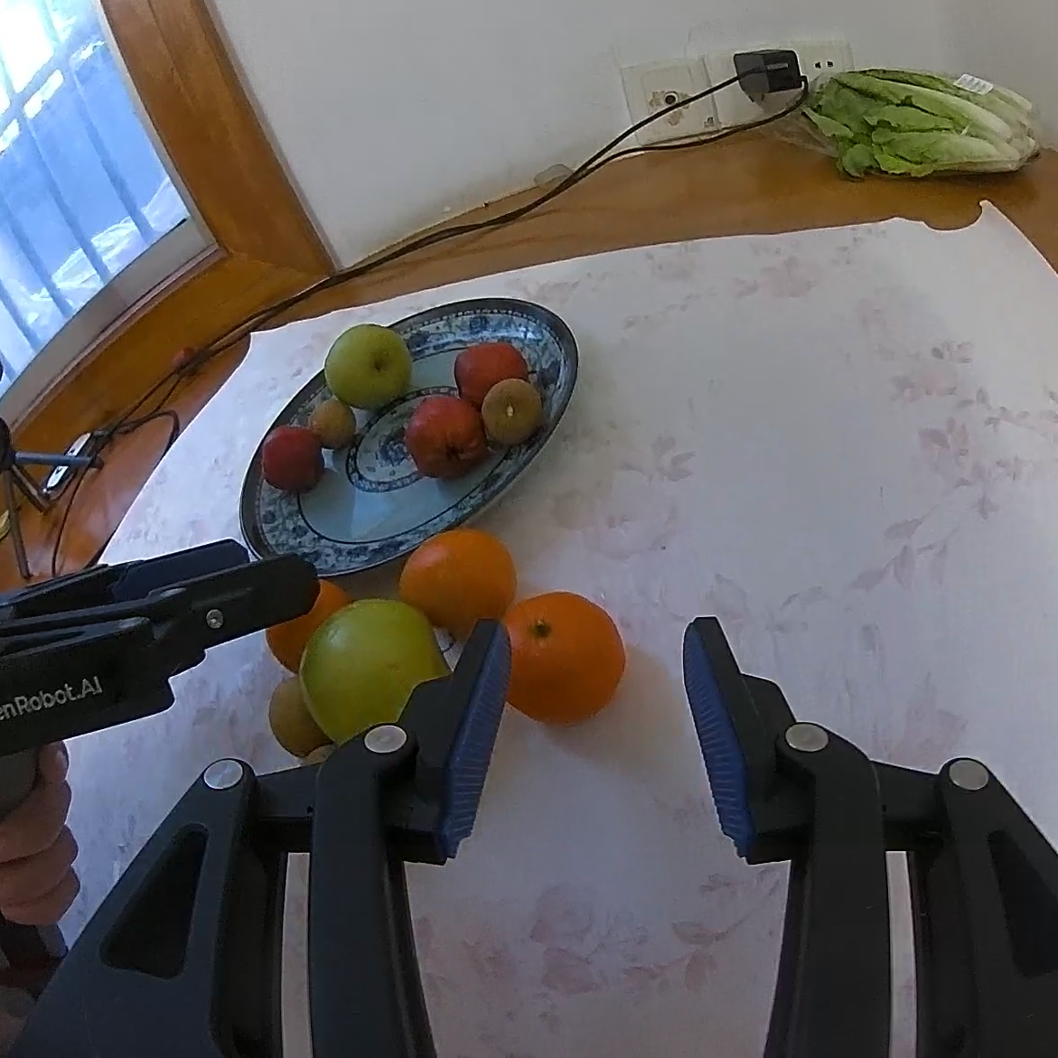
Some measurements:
The side of the image the orange near (566, 668) must move toward to reach the big green apple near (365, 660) is the left.
Along the image's vertical axis, the big green apple is displaced from the small brown fruit near (510, 407) in this direction: down.
Toward the orange near (566, 668), the small brown fruit near (510, 407) must move in the image in this vertical direction: down.
the depth move for the big green apple to reach the small brown fruit near (510, 407), relative to the camera, is farther
Along the camera's depth axis, the orange near (566, 668) relative to the small brown fruit near (510, 407) is closer.
